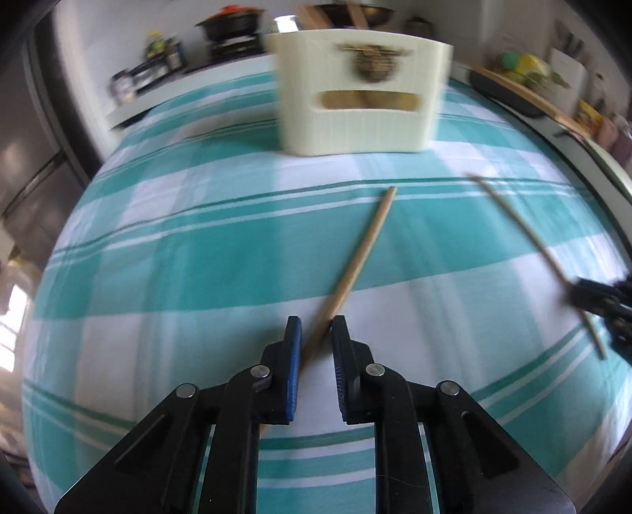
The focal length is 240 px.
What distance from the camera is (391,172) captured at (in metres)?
0.205

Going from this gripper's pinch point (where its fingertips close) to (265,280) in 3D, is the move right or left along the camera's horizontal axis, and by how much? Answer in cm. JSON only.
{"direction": "left", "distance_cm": 3.0}

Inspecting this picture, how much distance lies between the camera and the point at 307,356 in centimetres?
12.2

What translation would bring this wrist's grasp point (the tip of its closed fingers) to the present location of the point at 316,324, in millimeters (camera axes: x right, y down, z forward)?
(2, 0, 1)

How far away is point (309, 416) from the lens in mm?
103

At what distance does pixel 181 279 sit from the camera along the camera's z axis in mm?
154

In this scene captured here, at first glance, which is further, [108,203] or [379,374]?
[108,203]

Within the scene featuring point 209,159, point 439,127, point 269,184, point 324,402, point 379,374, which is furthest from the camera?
point 439,127

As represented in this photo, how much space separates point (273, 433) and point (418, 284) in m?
0.117

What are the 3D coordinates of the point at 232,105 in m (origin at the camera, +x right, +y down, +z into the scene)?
(-0.147, -0.280, 0.355)

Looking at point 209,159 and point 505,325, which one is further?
point 209,159

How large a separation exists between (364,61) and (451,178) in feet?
0.443

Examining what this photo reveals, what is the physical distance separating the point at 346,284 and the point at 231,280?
7.3 cm

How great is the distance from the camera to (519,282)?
0.133 meters

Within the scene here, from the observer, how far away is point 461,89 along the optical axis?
1.401 ft

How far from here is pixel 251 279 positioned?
15.1cm

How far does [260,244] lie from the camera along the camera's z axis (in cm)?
16.6

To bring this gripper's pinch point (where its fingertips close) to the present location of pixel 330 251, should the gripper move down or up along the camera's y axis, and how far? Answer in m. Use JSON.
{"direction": "up", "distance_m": 0.042}

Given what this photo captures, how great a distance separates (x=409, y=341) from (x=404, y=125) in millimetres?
195

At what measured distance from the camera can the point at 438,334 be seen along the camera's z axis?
0.121 m

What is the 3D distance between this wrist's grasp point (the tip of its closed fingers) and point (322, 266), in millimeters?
39

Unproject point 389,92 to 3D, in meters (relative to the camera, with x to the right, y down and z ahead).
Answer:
(0.067, -0.150, 0.171)

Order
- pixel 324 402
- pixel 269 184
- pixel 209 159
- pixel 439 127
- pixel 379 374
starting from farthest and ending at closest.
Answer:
pixel 439 127 > pixel 209 159 > pixel 269 184 > pixel 324 402 > pixel 379 374

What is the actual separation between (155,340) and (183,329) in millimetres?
23

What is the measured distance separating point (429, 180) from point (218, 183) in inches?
7.82

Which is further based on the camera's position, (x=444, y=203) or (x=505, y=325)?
(x=444, y=203)

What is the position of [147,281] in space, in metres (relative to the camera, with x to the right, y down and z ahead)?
(-0.126, 0.015, 0.153)
